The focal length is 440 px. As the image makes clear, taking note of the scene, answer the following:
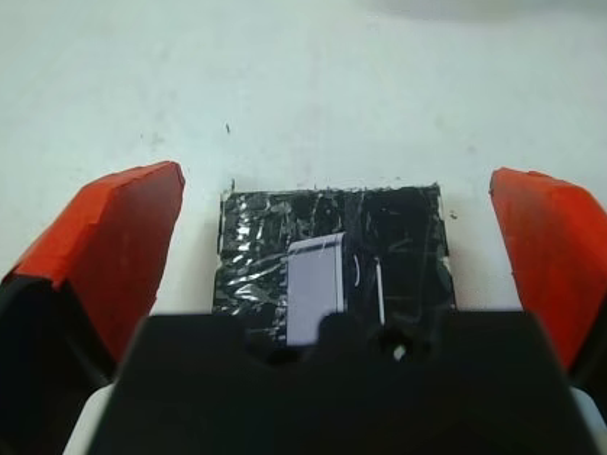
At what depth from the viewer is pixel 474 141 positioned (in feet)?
0.446

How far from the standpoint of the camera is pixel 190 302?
0.409ft

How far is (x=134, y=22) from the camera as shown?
0.162m

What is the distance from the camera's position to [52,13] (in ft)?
0.545

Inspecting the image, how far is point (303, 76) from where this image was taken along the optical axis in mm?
149

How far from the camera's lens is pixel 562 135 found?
0.134 metres

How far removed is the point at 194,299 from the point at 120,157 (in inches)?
2.09

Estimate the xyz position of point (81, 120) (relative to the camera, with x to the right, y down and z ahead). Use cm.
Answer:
(-7.2, -3.5, 14.8)

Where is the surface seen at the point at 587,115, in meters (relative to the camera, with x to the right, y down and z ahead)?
(0.094, -0.037, 0.136)

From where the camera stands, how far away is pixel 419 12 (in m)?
0.157

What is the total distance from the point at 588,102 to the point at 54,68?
183 mm

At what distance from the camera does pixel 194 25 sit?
0.160 m

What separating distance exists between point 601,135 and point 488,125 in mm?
36

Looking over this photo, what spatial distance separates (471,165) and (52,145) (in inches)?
5.25

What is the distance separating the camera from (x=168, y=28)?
160 mm

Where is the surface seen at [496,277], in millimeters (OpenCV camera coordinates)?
(55, 14, 120)

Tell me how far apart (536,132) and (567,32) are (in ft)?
0.152

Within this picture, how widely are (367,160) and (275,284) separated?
2.13 inches
